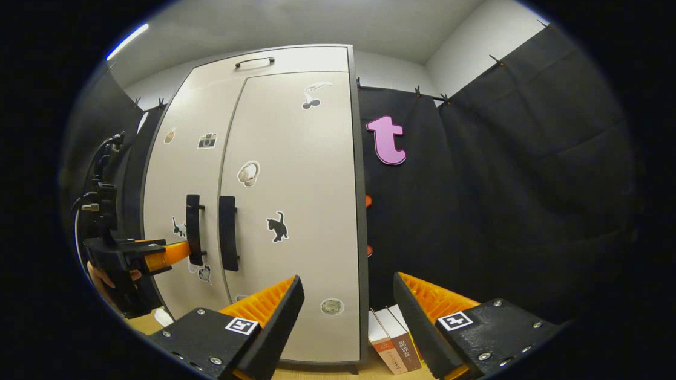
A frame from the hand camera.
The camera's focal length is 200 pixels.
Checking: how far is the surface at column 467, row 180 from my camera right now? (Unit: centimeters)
approximately 75.5 centimeters
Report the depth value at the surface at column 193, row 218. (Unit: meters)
approximately 0.256 meters
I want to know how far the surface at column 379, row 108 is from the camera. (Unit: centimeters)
approximately 89.4 centimeters
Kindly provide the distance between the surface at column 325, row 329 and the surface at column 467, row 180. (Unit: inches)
approximately 34.1 inches
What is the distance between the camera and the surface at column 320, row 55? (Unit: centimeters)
approximately 39.5 centimeters
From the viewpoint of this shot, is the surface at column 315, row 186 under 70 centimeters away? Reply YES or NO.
YES
